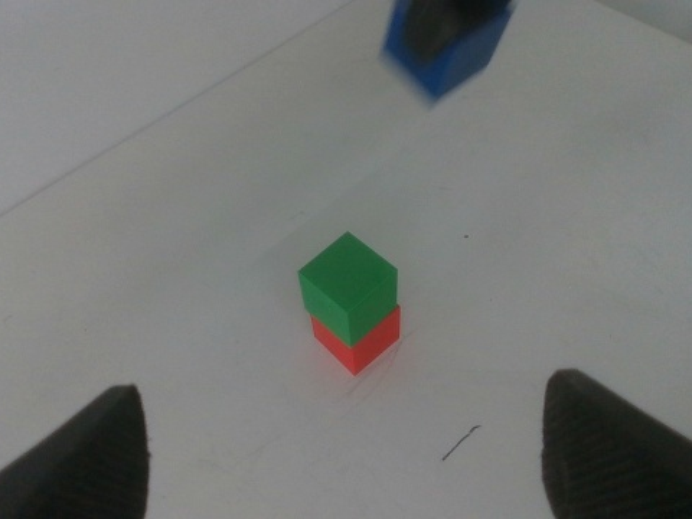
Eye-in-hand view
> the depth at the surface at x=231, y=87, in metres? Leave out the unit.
0.771
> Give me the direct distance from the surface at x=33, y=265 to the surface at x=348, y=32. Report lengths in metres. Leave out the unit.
0.465
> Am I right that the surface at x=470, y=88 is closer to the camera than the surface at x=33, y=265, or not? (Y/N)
N.
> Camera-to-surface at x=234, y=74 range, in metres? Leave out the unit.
0.763
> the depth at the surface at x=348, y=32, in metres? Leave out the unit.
0.820
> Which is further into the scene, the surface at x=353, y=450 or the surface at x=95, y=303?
surface at x=95, y=303
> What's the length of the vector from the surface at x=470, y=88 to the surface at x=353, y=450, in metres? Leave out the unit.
0.437
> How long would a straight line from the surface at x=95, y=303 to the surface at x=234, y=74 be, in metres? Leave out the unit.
0.327
